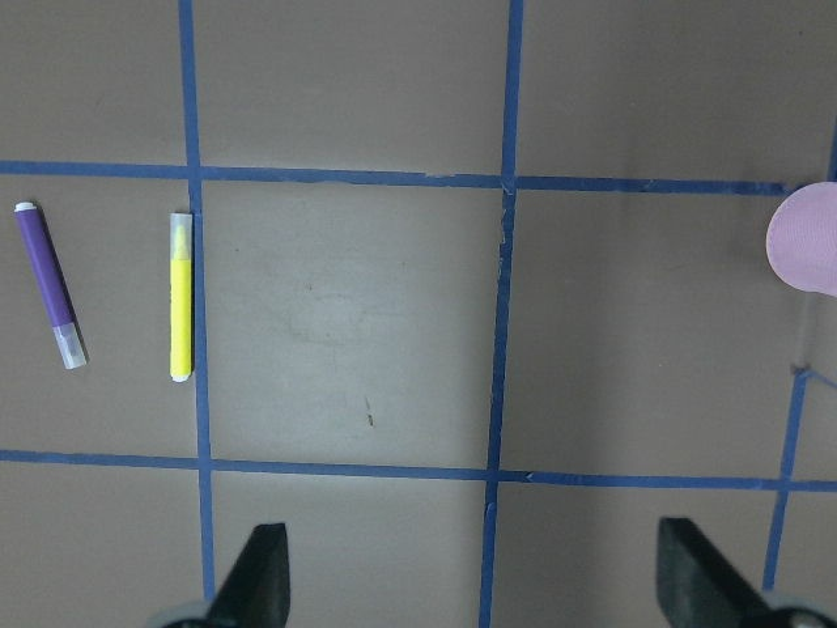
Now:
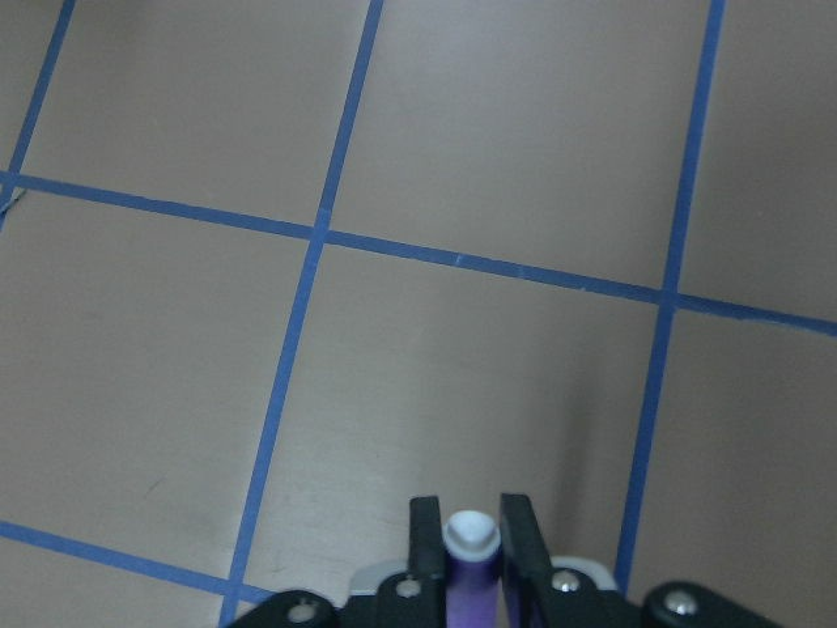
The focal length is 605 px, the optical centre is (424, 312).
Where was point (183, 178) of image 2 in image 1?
out of view
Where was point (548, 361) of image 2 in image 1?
out of view
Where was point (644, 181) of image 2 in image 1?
out of view
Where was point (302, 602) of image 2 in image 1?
on the gripper
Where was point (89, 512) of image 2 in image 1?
[71, 134]
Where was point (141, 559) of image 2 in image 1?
[130, 163]
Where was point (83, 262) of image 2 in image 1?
out of view
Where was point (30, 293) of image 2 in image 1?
out of view
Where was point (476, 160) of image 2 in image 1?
out of view
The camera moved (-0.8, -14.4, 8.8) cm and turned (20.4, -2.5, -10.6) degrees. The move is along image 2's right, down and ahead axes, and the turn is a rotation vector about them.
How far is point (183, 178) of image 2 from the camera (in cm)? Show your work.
In image 1: out of view, so can't triangulate
Depth by eye ~ 44.0 cm
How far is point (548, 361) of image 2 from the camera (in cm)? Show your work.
In image 1: out of view, so can't triangulate
Depth by eye ~ 40.3 cm
